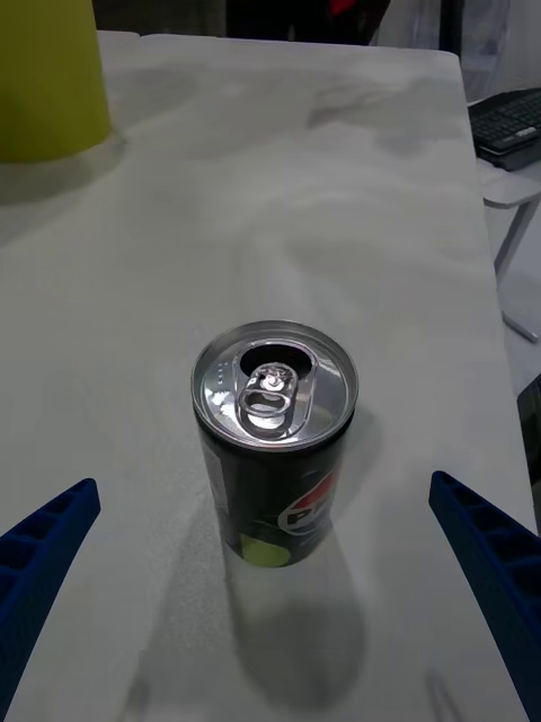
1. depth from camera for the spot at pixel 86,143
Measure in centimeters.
Roughly 50.1 cm
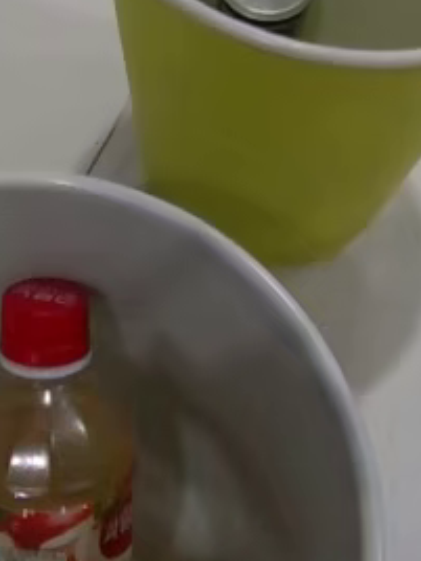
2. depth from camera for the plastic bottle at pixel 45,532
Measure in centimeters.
Roughly 29.7 cm
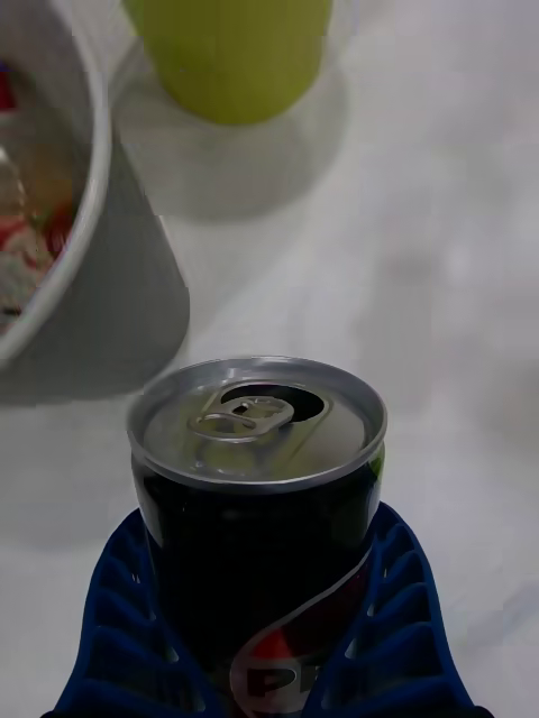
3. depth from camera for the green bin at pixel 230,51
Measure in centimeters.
Roughly 31.1 cm
